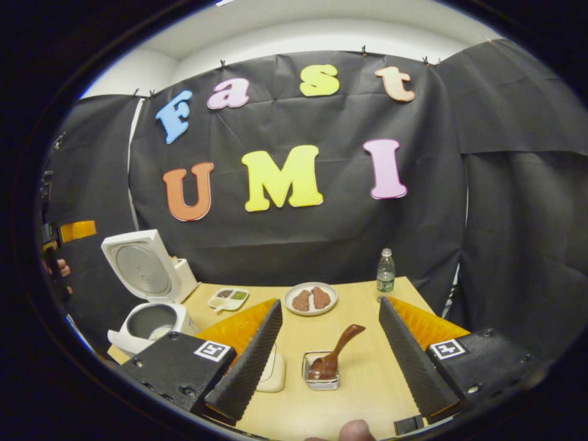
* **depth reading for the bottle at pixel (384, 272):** 22 in
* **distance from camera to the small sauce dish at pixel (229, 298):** 29 in
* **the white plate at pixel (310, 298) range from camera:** 27 in
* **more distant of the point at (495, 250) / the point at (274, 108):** The point at (274, 108)
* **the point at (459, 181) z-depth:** 28 in
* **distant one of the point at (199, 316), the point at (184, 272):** The point at (184, 272)
